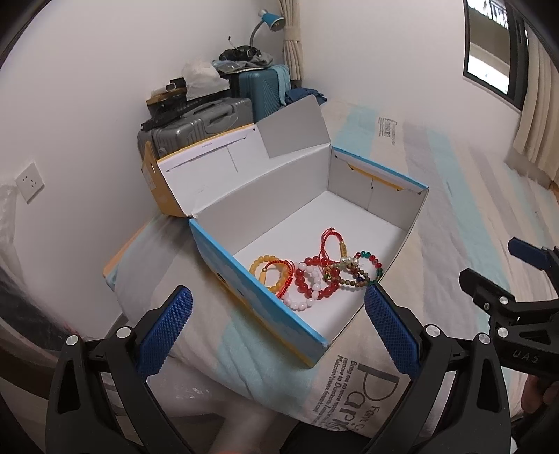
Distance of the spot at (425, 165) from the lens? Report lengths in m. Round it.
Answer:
0.66 metres
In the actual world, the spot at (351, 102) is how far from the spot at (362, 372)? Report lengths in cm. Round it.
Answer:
128 centimetres
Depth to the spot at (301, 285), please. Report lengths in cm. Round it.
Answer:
32 centimetres
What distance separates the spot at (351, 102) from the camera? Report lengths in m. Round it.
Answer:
1.04 metres
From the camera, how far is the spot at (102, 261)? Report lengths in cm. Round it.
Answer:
65 centimetres
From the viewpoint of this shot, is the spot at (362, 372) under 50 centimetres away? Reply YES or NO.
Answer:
YES
